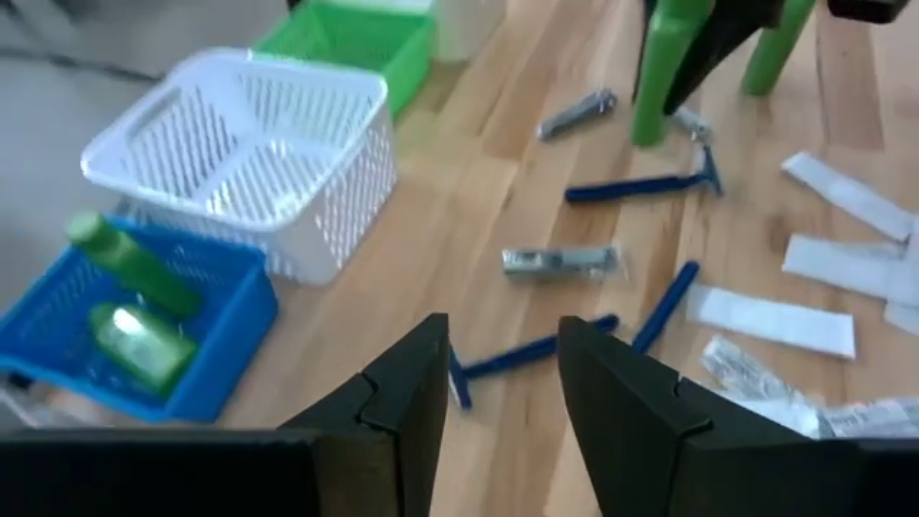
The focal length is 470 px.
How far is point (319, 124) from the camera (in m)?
0.402
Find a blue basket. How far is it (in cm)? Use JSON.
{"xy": [49, 351], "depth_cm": 31.4}
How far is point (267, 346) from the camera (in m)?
0.324
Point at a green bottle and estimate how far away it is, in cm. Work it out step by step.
Position in the image: (117, 253)
Endpoints: (73, 220), (194, 313)
Size in pixels = sqrt((194 - 73)^2 + (313 - 220)^2) = 153 px
Physical size: about 9.5 cm
Distance = focal length * physical size / size in pixels = 470 * 9.5 / 153 = 29.2 cm
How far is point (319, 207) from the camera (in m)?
0.292
